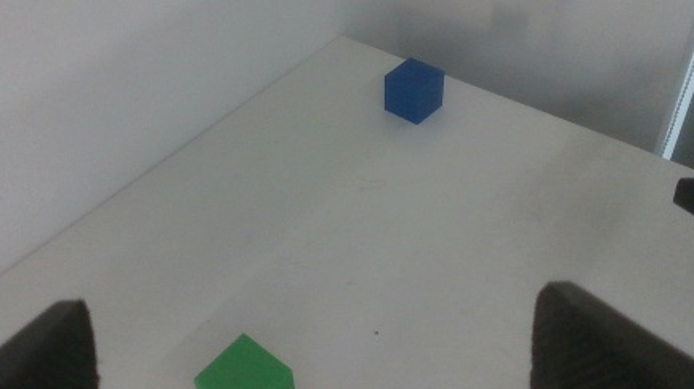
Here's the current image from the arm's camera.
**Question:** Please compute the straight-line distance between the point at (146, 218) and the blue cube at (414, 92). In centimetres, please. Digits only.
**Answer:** 33.8

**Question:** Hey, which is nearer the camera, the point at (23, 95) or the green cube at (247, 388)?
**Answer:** green cube at (247, 388)

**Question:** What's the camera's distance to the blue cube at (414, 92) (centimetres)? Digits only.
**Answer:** 84.1

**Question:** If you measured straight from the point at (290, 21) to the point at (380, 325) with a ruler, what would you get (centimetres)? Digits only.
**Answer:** 44.2

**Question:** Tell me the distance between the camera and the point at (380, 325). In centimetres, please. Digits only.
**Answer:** 67.4

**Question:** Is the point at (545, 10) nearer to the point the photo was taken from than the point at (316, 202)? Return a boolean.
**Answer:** False

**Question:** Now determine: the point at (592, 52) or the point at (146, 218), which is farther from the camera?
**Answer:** point at (592, 52)

